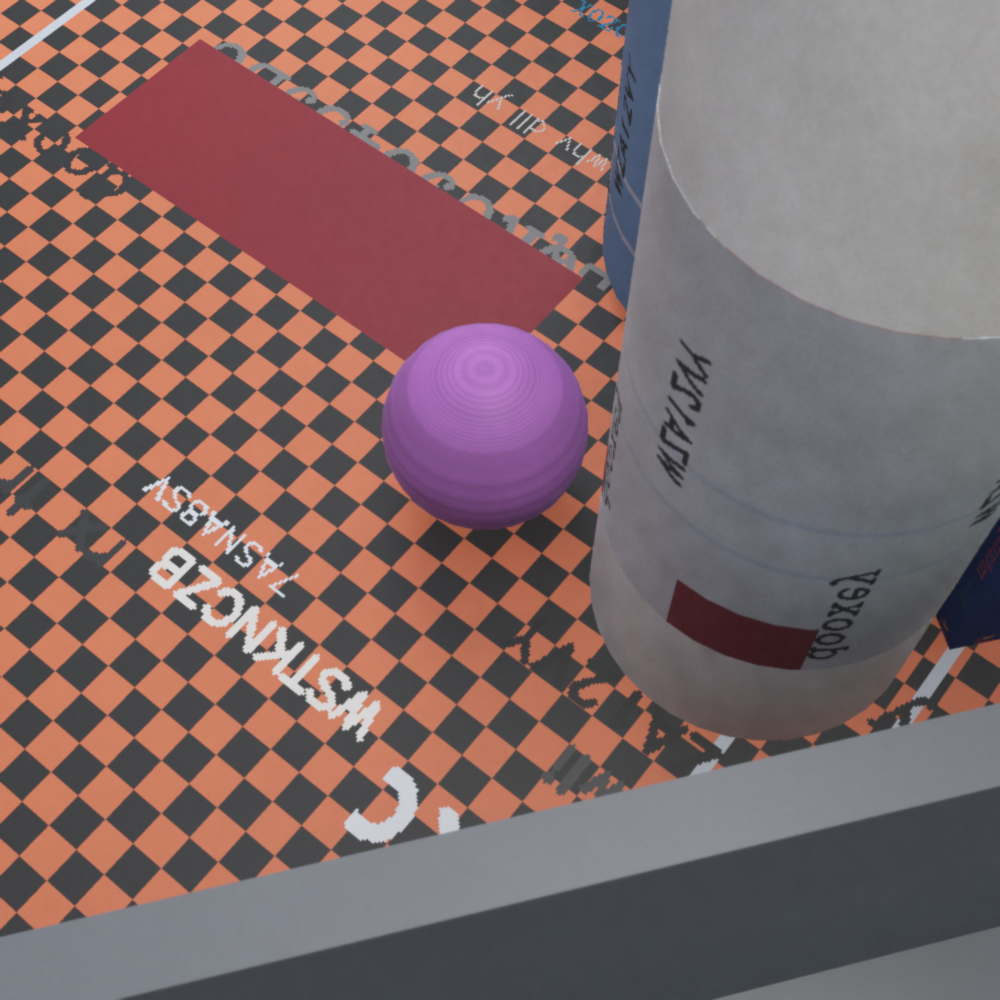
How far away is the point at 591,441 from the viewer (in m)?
0.356

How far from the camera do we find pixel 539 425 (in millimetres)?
310

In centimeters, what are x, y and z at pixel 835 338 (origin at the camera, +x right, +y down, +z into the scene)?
(4.5, -2.2, 19.3)

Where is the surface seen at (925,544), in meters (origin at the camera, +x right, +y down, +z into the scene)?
(0.071, 0.007, 0.241)

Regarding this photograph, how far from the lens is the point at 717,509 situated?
0.799 ft

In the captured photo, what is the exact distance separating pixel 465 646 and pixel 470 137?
15.5 centimetres

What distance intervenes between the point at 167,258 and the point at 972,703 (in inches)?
9.06

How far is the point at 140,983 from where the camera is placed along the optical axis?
0.577ft

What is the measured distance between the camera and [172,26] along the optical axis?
0.425m

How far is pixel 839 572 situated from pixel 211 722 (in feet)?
0.479

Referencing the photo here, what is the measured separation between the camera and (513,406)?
12.10 inches

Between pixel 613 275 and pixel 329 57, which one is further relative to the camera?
pixel 329 57

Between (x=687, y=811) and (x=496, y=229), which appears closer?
(x=687, y=811)

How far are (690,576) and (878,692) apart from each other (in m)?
0.074

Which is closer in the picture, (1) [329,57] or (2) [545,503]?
(2) [545,503]

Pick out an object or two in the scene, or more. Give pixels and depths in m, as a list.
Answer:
- ball [485,426]: 0.306 m

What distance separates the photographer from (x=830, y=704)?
0.303m

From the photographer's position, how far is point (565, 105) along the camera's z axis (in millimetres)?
411
